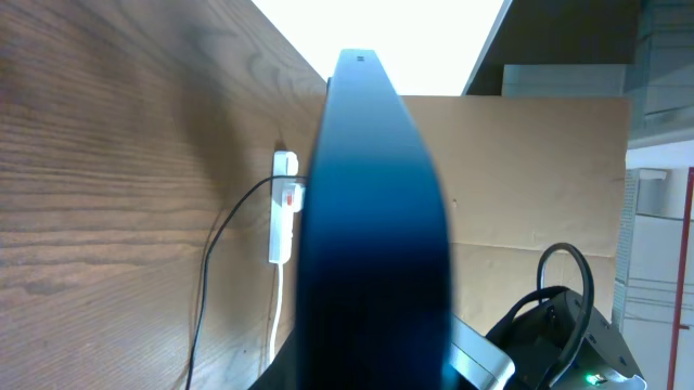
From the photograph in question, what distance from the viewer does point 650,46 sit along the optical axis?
226.3 cm

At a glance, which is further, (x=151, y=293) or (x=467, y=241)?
(x=467, y=241)

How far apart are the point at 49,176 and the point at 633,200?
3166mm

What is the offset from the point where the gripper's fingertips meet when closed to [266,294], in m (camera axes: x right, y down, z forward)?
(-0.153, 0.148, 0.552)

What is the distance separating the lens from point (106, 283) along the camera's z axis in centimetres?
30.3

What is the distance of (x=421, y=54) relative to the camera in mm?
695

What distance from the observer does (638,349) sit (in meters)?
2.504

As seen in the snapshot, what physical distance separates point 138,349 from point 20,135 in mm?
223

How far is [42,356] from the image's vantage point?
0.254 meters

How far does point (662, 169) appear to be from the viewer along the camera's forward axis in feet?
8.025

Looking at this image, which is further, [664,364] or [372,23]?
[664,364]

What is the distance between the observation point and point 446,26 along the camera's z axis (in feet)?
1.861

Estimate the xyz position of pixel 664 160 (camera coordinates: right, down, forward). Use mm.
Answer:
(1992, -220, 2211)

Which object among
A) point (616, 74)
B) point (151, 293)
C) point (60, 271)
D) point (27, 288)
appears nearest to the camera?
point (27, 288)

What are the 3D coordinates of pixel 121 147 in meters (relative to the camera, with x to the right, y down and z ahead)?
(-0.201, -0.042, 0.309)

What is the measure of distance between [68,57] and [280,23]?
395mm

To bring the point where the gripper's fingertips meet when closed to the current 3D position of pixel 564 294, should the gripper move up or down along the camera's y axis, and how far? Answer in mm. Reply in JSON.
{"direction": "down", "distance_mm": 31}

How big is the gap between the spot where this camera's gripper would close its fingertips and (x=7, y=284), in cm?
26.0

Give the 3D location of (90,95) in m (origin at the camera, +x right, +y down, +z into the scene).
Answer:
(-0.205, -0.079, 0.275)

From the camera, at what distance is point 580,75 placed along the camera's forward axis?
2354mm

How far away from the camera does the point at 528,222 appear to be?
919 millimetres

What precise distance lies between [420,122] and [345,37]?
0.418 m

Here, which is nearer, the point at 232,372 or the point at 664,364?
the point at 232,372

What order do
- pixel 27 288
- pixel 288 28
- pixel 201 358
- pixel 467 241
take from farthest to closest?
pixel 467 241
pixel 288 28
pixel 201 358
pixel 27 288

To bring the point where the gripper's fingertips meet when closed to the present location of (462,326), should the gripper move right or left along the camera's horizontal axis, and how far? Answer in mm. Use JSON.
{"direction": "right", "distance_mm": 54}

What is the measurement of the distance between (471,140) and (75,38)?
0.873 m

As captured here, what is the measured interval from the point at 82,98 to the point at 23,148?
5.9cm
